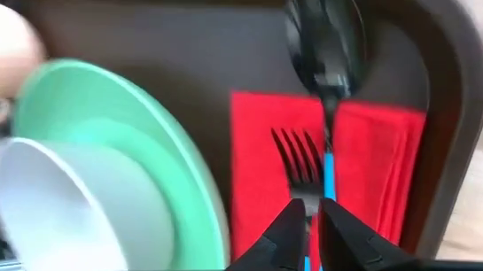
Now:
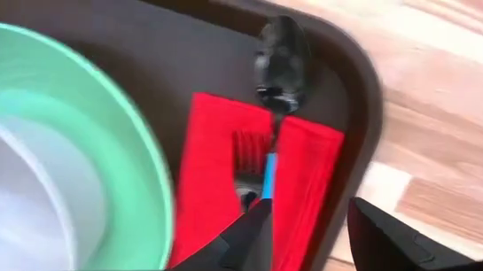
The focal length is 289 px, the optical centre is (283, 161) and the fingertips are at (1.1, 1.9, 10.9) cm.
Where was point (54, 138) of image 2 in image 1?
[112, 158]
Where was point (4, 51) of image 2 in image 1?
[67, 90]
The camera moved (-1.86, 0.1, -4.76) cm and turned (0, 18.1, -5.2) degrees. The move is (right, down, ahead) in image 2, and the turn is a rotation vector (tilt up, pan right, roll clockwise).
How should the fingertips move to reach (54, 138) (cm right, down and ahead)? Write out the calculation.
Match in image 1: (112, 158)
Lens distortion: small
Without the rotation = (112, 158) rotated by (0, -18.1, 5.2) degrees = (-45, 132)
Disparity in x = -45 − 54 = -99 px
Pixels from centre = -45 − 283 = -328 px
Depth = (focal length × move right − pixels from centre × move ahead) / disparity = (289 × (-1.86) − (-328) × (-4.76)) / (-99) = (-537.54 − 1561.28) / (-99) = -2098.82 / (-99) = 21.2 cm
Right of the camera ≈ -17.1 cm
Down from the camera ≈ -1.7 cm
Offset = (right, down, depth) − fingertips = (-17.1, -1.7, 21.2) − (1.1, 1.9, 10.9) = (-18.2, -3.6, 10.3) cm
Is that point where the fingertips would close? no
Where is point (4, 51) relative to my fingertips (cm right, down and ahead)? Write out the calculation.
Match in image 1: (67, 90)
Lens distortion: small
Without the rotation = (67, 90) rotated by (0, -18.1, 5.2) degrees = (-115, 31)
Disparity in x = -115 − 4 = -119 px
Pixels from centre = -115 − 283 = -398 px
Depth = (focal length × move right − pixels from centre × move ahead) / disparity = (289 × (-1.86) − (-398) × (-4.76)) / (-119) = (-537.54 − 1894.48) / (-119) = -2432.02 / (-119) = 20.4 cm
Right of the camera ≈ -19.9 cm
Down from the camera ≈ -7.9 cm
Offset = (right, down, depth) − fingertips = (-19.9, -7.9, 20.4) − (1.1, 1.9, 10.9) = (-21.0, -9.8, 9.5) cm
Is that point where the fingertips would close? no
